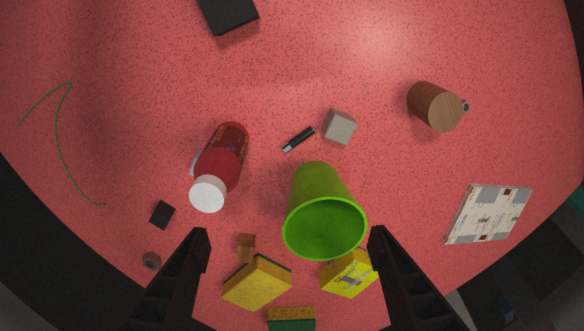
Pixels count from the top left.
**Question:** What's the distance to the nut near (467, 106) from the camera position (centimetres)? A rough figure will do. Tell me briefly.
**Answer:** From the lens, the nut near (467, 106) is about 30 centimetres away.

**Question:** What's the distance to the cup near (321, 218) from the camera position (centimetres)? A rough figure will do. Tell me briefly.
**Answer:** From the lens, the cup near (321, 218) is about 34 centimetres away.

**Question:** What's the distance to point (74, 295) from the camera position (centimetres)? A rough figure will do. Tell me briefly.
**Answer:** From the lens, point (74, 295) is about 172 centimetres away.

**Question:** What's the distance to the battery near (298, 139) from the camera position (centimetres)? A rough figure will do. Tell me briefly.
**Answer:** From the lens, the battery near (298, 139) is about 32 centimetres away.

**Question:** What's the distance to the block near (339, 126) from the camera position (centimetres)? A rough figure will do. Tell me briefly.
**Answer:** From the lens, the block near (339, 126) is about 29 centimetres away.

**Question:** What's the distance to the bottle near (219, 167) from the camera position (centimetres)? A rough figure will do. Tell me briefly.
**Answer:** From the lens, the bottle near (219, 167) is about 22 centimetres away.

